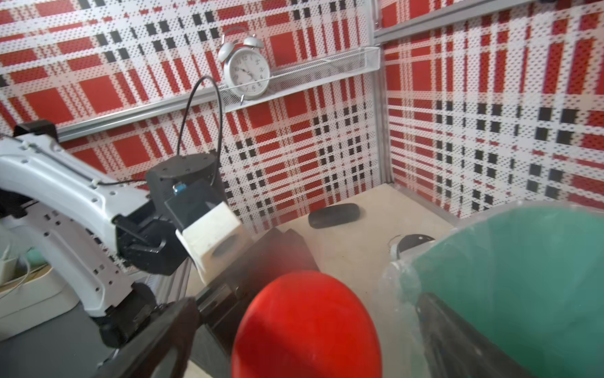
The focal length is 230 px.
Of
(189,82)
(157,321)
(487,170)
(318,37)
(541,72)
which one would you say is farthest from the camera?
(318,37)

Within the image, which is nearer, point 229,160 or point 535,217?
point 535,217

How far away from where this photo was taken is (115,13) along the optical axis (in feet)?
1.72

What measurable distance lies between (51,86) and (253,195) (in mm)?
549

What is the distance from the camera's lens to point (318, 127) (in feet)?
2.51

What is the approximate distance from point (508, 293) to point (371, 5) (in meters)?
0.73

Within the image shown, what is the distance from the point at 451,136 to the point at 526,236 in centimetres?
41.8

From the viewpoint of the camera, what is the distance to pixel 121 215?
26.5 centimetres

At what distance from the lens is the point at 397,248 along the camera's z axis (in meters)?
0.52

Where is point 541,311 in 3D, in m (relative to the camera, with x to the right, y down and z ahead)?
(0.262, 0.125, 0.250)

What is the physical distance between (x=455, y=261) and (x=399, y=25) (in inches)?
23.40

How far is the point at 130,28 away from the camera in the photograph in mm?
540

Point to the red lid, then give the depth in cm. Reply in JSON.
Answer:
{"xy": [304, 334], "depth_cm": 9.1}

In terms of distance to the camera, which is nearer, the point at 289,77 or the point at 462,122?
the point at 462,122

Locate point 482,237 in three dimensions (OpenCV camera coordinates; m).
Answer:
(0.179, 0.044, 0.225)

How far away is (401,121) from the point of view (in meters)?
0.73

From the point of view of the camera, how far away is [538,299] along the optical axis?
0.812 ft

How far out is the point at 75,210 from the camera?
0.919 feet
